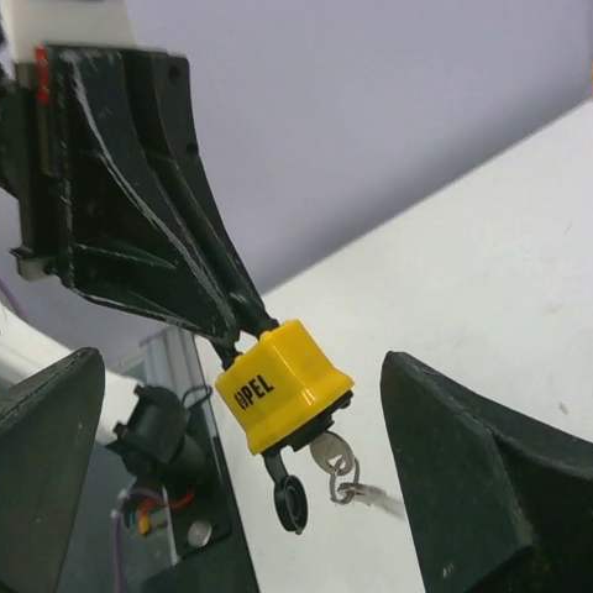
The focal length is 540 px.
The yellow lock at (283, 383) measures 0.042 m across.
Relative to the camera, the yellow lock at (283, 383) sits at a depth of 0.191 m.
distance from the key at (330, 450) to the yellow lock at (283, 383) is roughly 0.036 m
